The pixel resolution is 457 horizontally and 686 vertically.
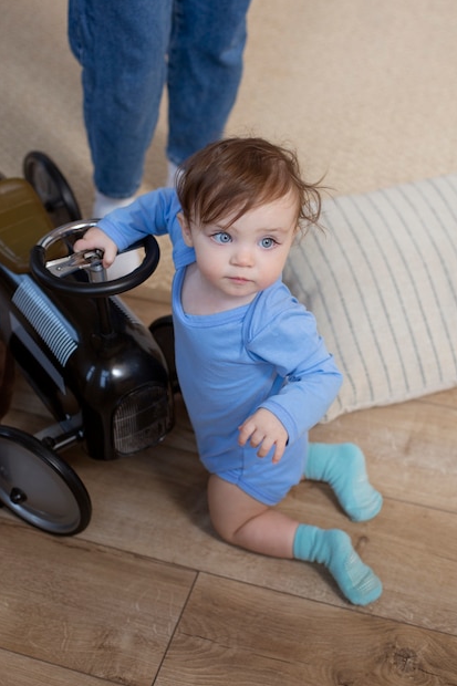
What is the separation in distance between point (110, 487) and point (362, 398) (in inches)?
14.3

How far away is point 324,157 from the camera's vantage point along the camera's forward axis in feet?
5.19

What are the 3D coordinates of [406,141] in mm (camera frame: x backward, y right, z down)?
(-1652, 375, -425)

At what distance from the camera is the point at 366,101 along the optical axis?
1757 millimetres

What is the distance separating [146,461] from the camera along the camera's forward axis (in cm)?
105

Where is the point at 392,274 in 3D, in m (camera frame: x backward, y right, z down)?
(-1.11, 0.23, -0.10)

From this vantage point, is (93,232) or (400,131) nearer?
(93,232)

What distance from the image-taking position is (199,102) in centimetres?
130

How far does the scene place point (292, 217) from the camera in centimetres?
71

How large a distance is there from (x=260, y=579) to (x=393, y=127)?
1109 millimetres

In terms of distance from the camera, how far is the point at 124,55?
1085mm

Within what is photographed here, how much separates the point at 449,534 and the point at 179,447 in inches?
14.4

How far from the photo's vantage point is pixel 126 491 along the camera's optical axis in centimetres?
101

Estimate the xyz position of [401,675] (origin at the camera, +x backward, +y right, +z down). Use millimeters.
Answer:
(-843, 185, 357)

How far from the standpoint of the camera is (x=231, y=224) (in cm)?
69

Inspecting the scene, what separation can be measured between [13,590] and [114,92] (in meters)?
0.69

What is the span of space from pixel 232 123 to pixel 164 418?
0.91 m

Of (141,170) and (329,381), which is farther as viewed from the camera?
(141,170)

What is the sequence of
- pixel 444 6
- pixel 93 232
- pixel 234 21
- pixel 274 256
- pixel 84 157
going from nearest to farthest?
pixel 274 256 < pixel 93 232 < pixel 234 21 < pixel 84 157 < pixel 444 6

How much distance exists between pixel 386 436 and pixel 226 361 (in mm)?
388

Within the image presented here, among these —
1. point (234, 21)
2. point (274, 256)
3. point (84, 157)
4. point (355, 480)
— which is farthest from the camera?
point (84, 157)

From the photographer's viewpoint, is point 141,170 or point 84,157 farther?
point 84,157

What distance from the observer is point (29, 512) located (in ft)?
3.14
